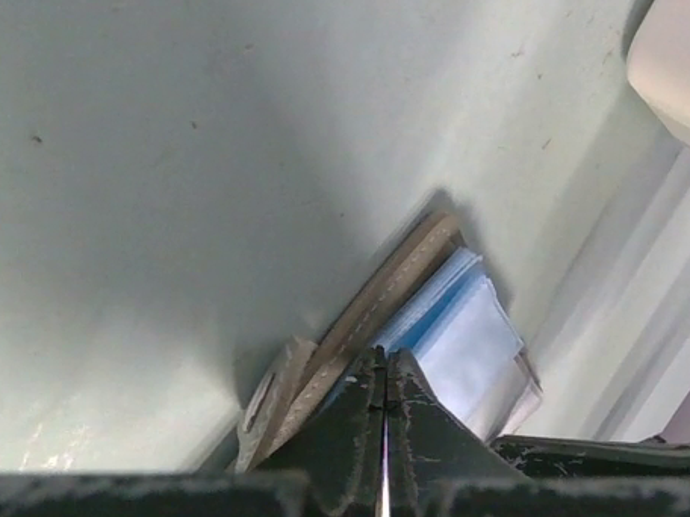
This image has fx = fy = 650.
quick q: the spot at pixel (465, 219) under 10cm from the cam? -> no
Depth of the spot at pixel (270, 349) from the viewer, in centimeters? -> 13.4cm
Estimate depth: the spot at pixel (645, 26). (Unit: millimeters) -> 163mm
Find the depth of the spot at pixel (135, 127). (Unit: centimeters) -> 9.0cm
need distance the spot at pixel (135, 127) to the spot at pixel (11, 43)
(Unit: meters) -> 0.018m
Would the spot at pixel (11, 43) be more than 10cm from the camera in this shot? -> no
